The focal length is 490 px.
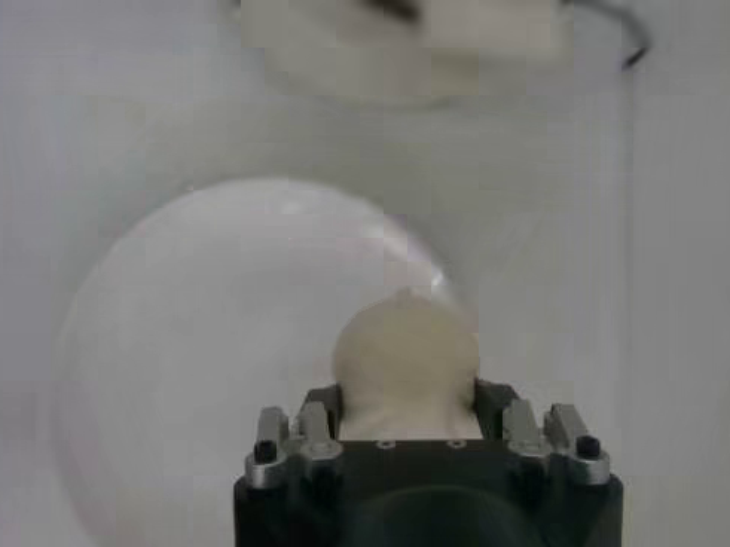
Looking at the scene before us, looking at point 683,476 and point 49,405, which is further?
point 683,476

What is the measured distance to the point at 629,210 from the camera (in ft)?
1.665

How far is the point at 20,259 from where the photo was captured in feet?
1.140

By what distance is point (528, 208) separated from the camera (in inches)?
18.62

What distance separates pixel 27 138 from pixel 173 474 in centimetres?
26.1

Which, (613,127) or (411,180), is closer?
(411,180)

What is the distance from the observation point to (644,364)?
49.5 cm

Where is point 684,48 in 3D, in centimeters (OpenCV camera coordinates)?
(37.1, -26.1, 55.1)

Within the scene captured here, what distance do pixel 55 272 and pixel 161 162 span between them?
0.108 m

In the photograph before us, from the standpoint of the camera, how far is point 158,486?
0.356 meters

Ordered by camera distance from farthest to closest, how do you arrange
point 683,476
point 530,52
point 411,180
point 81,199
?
point 683,476, point 411,180, point 81,199, point 530,52

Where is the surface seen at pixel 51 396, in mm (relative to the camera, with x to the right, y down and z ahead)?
(-206, 81, 327)

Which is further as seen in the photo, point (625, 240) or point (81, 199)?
point (625, 240)

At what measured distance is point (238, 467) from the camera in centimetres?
37.5

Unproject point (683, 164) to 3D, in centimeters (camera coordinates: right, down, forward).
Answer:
(35.7, -12.2, 53.1)

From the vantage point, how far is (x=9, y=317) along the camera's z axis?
342mm

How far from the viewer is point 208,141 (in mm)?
391

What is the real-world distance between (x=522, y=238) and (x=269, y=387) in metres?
0.271

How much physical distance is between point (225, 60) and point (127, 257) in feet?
0.581

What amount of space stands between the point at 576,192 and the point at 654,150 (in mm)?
117

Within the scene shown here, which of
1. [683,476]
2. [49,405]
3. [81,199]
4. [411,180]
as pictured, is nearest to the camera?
[49,405]

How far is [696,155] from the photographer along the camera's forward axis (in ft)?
1.764

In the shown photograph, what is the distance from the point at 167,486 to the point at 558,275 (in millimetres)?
388
